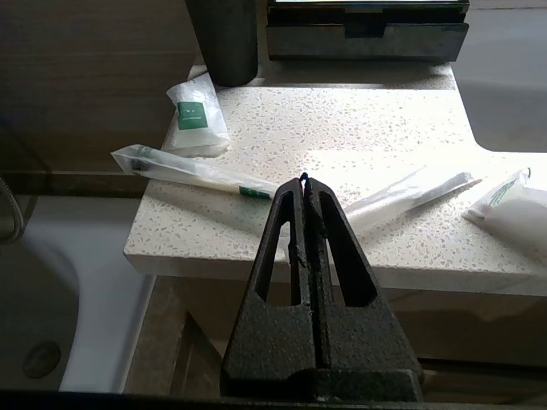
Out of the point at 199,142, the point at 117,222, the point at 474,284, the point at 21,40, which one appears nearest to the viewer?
the point at 474,284

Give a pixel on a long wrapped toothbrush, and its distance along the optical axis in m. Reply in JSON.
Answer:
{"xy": [192, 170], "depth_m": 0.338}

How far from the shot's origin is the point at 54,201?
0.673 meters

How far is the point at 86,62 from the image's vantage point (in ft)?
1.722

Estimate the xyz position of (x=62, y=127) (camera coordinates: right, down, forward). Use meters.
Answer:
(-0.369, -0.136, 0.640)

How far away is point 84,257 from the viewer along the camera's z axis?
593mm

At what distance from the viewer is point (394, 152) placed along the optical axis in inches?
14.13

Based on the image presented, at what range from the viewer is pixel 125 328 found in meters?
0.515

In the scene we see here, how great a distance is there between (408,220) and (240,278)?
0.497ft

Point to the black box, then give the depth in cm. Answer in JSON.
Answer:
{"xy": [367, 34], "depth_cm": 41.3}

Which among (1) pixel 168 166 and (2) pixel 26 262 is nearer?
(1) pixel 168 166

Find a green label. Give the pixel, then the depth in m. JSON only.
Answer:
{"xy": [195, 117], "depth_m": 0.364}

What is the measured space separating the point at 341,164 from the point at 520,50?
17.04 inches

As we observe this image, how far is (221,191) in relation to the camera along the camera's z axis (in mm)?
342

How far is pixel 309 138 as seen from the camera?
0.378 meters

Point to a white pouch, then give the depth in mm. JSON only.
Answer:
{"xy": [532, 218], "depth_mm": 277}

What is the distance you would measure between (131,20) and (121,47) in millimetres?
49

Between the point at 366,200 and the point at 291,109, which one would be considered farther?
the point at 291,109

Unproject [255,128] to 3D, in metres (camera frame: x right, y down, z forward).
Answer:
(-0.020, -0.080, 0.392)

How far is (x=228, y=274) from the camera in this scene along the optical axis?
31.9 cm

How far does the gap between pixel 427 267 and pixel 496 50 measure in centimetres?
46.6
